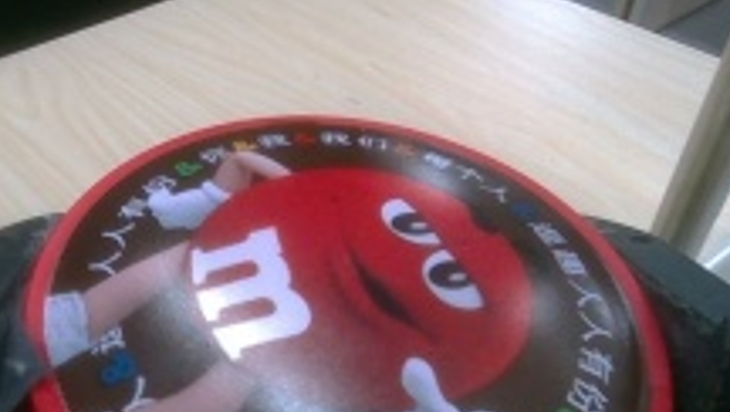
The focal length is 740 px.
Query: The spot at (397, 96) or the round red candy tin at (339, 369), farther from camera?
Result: spot at (397, 96)
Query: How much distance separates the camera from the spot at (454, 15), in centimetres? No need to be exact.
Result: 52
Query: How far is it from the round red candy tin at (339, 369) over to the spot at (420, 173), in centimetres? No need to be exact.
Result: 3
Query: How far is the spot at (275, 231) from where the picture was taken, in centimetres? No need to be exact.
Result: 9
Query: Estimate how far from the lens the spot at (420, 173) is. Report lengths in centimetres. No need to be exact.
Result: 10
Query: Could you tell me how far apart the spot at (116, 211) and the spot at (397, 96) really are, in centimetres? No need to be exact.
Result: 37
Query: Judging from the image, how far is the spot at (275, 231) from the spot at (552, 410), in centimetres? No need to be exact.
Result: 3
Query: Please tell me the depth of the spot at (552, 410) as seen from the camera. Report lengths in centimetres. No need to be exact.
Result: 7
